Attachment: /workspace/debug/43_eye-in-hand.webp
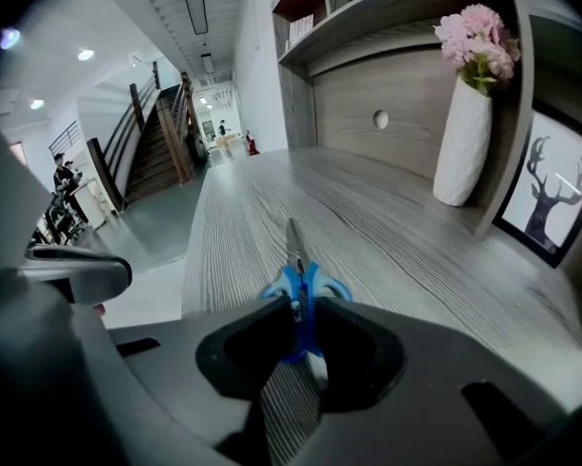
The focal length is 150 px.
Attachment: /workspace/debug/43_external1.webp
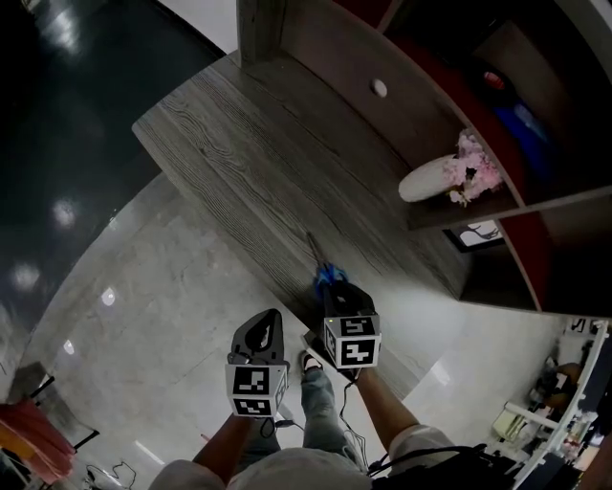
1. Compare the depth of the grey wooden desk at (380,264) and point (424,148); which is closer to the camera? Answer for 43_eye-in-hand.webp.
the grey wooden desk at (380,264)
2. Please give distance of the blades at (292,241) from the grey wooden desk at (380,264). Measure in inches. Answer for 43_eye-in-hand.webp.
3.6 in
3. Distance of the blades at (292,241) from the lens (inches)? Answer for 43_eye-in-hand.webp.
6.6 in
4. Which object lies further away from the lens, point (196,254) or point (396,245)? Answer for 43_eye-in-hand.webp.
point (196,254)
